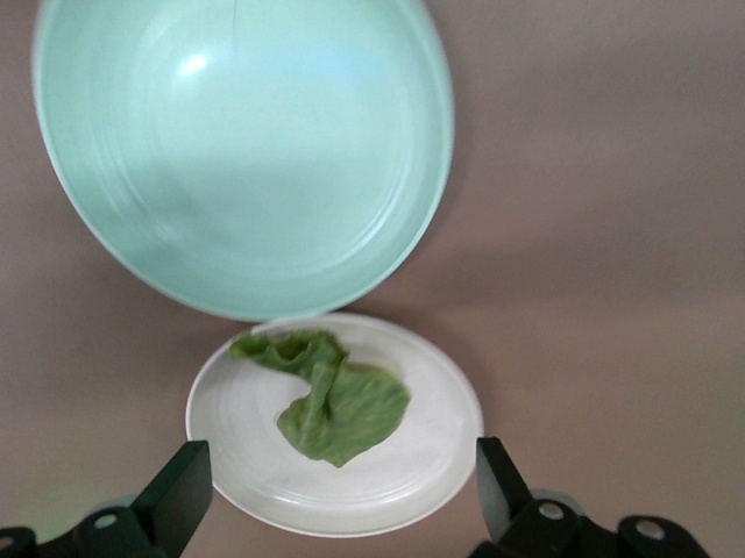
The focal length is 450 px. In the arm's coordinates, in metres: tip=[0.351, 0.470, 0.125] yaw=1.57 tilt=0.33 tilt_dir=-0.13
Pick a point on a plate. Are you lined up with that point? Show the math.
Plate: at (252, 150)
Going straight down, the gripper lands at: (364, 288)
Offset right in the image ≈ -0.058 m
Offset up in the image ≈ 0.085 m
Image right, in the arm's axes = (cos(yaw), sin(yaw)) = (cos(1.57), sin(1.57)) = (0.001, 1.000)
Image up, in the arm's axes = (-sin(yaw), cos(yaw)) = (-1.000, 0.001)
Move = offset right × image right + offset up × image up = -0.058 × (0.001, 1.000) + 0.085 × (-1.000, 0.001) = (-0.085, -0.058) m
Target = tip + move = (0.351, 0.470) + (-0.085, -0.058) = (0.266, 0.412) m
Length of the move = √((-0.085)² + (-0.058)²) = 0.103 m
Lined up (within 0.02 m)? 0.103 ≥ 0.02, so no
